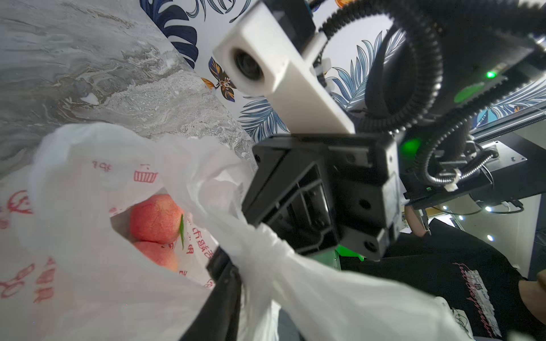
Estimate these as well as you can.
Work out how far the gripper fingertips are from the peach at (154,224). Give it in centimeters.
20.5 cm
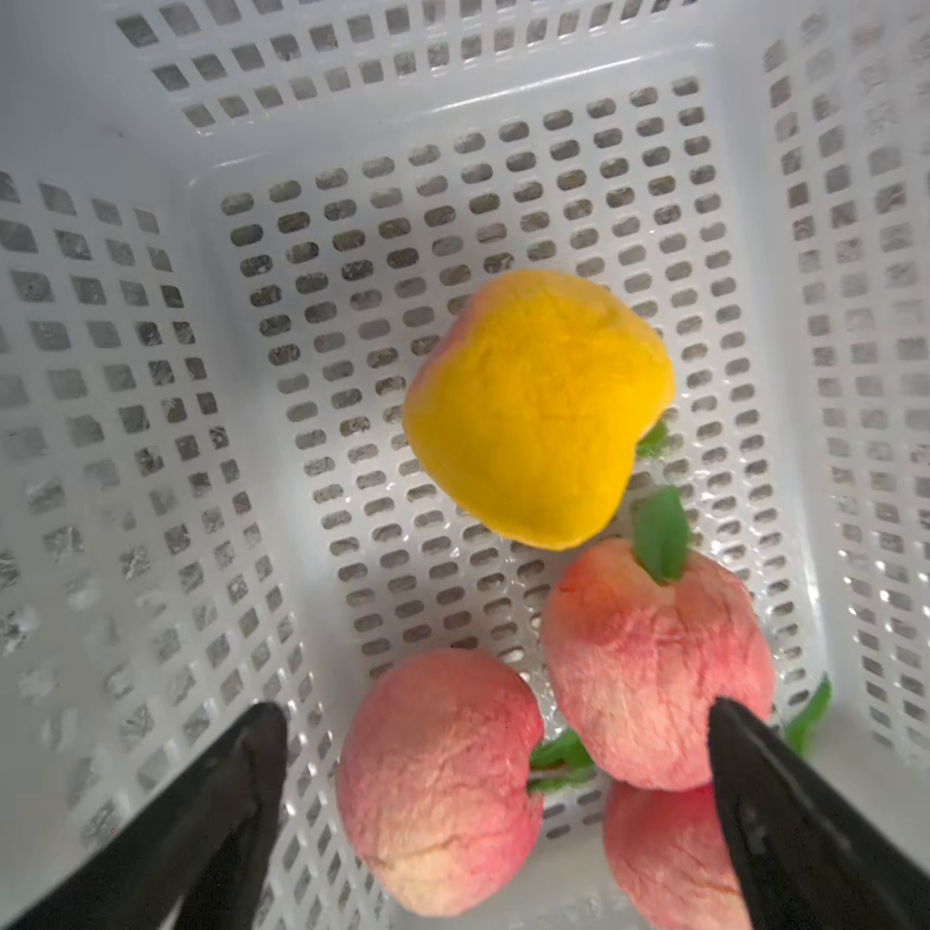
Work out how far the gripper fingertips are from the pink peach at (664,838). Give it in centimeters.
10.6 cm
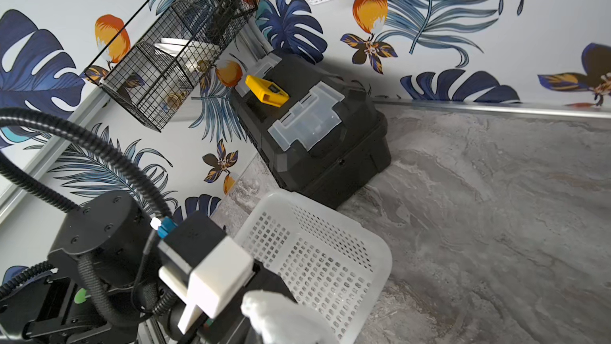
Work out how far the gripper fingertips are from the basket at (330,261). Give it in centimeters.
41.6 cm
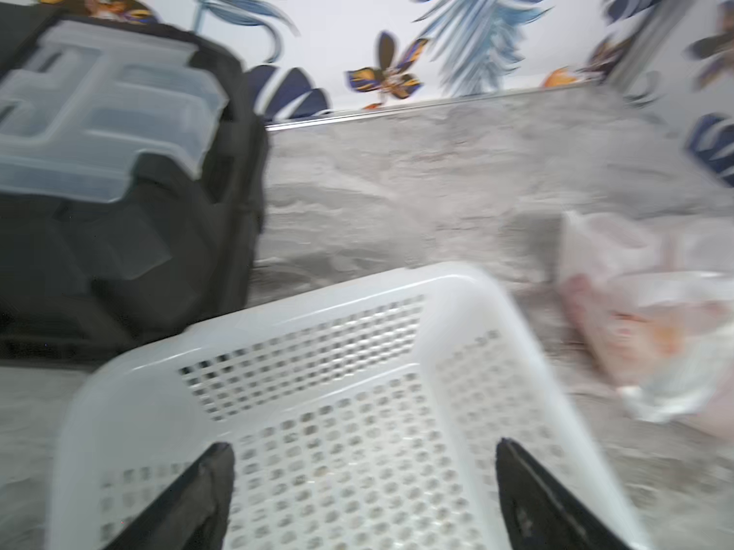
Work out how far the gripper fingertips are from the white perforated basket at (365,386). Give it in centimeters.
19.6 cm
